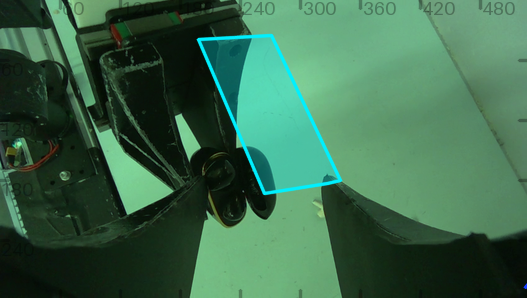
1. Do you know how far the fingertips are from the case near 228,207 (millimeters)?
~35 mm
